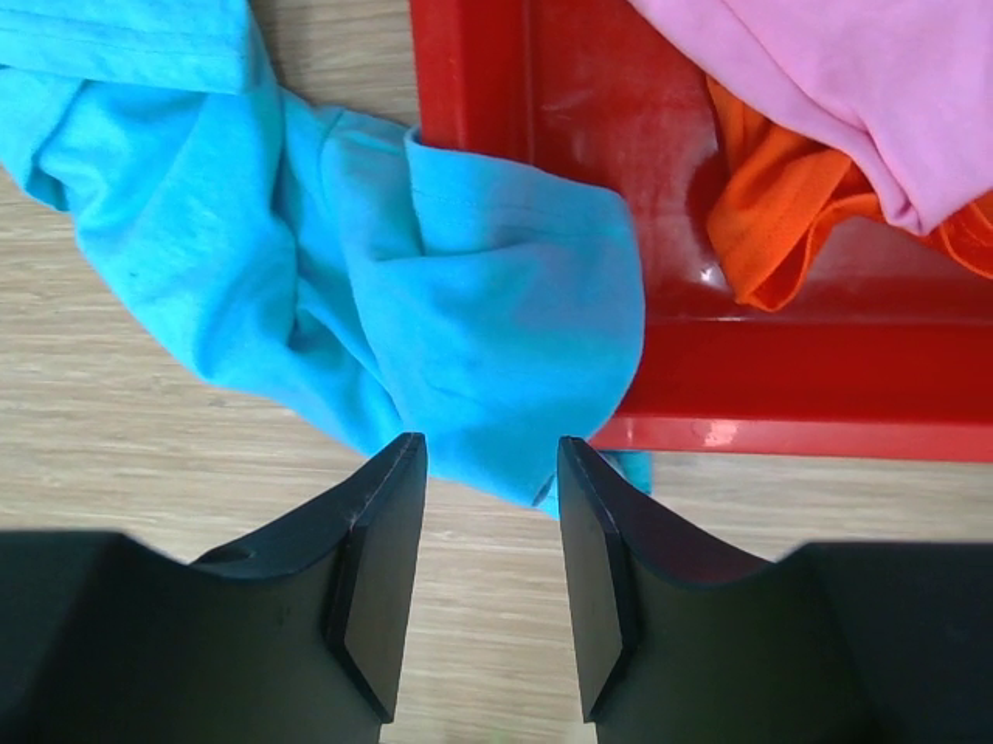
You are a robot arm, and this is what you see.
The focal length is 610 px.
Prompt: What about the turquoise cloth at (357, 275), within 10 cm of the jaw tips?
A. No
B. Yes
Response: B. Yes

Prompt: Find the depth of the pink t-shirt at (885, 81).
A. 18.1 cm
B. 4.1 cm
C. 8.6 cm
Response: A. 18.1 cm

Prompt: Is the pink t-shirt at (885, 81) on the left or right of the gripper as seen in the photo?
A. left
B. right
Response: B. right

